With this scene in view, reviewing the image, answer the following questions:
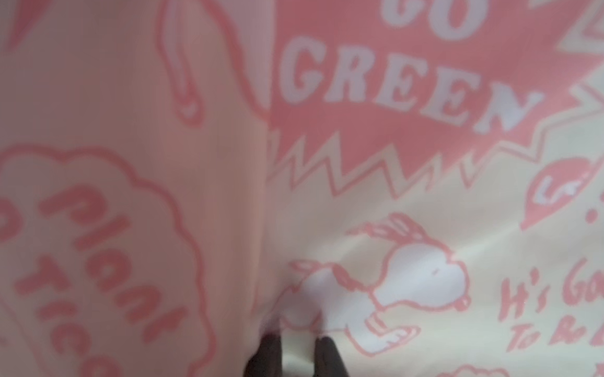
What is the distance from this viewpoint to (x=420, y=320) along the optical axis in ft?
0.32

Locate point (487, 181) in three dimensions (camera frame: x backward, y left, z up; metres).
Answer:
(-0.079, -0.042, 0.002)

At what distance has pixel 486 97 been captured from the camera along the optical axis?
0.230ft

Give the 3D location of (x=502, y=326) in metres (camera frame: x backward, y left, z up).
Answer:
(-0.106, -0.059, -0.037)

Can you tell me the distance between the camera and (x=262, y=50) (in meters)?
0.06

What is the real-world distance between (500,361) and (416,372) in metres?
0.03

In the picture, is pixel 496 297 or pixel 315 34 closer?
pixel 315 34

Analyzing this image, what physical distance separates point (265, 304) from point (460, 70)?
0.07m

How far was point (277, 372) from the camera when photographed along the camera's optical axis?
3.27 inches

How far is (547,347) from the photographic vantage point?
0.371 ft

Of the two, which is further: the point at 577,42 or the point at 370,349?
the point at 370,349

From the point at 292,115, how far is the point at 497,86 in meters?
0.04

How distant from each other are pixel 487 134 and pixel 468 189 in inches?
0.49

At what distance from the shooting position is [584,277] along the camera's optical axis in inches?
3.98

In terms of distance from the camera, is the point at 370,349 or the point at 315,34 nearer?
the point at 315,34

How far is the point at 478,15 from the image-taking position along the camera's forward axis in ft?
0.21

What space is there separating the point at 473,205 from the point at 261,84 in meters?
0.06

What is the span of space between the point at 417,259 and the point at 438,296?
0.050 ft

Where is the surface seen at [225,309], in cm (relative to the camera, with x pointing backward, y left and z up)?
(-8.2, 1.7, -2.5)

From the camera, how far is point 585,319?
0.11 meters

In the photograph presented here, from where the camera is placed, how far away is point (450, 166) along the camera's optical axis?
0.251 ft
